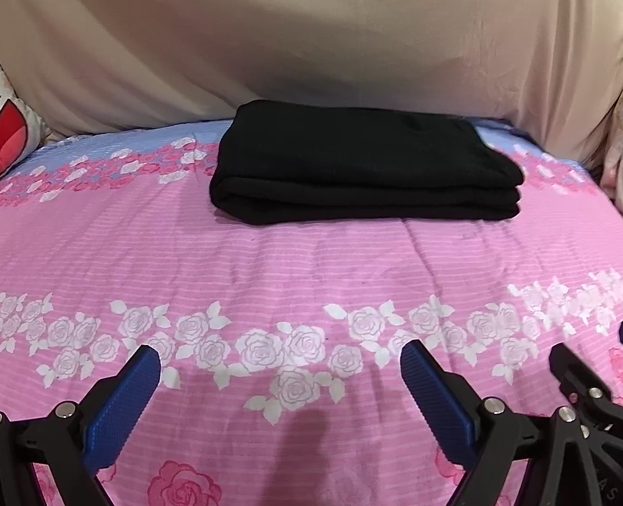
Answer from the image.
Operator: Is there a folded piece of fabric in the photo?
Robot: Yes, there is.
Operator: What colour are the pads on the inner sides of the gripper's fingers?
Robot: Dark blue
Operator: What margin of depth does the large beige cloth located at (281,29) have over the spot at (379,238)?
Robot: Roughly 62 mm.
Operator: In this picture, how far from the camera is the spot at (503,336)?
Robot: Roughly 166 mm.
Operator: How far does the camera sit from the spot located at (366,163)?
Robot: Roughly 239 mm.
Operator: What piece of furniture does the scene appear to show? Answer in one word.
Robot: Bed
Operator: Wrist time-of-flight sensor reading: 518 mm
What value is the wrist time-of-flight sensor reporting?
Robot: 518 mm
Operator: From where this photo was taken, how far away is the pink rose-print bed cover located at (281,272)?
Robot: Roughly 204 mm.
